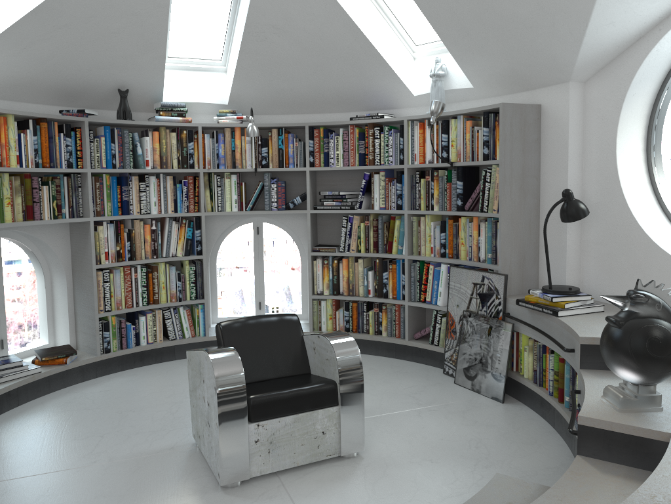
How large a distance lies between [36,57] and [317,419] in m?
3.15

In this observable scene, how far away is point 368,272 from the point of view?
16.8ft

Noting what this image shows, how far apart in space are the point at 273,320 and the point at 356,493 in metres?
1.14

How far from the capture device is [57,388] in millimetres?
4363

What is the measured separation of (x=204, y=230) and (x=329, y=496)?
2857 mm

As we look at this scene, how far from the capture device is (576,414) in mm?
2730

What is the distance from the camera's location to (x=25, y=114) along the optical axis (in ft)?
13.4

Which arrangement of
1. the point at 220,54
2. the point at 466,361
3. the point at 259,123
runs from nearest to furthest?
the point at 466,361, the point at 259,123, the point at 220,54

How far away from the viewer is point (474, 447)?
3315mm

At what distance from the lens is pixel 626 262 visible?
12.1ft

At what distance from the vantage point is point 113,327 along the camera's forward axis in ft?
15.6

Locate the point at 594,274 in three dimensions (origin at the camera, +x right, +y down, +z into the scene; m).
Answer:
(1.76, 0.27, 3.95)

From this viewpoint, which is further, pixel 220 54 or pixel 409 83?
pixel 220 54

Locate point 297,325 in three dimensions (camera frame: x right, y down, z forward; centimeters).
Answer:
(-23, 56, 359)

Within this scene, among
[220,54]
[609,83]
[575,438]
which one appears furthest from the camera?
[220,54]

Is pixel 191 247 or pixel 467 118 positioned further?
pixel 191 247

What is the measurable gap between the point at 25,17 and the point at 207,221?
7.52ft

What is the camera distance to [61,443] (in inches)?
136

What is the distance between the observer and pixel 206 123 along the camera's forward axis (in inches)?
212

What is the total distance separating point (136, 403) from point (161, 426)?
496 millimetres

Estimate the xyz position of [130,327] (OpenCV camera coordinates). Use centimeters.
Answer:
(-171, 77, 483)

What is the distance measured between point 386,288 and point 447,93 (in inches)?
67.5

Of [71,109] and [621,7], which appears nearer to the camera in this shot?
[621,7]
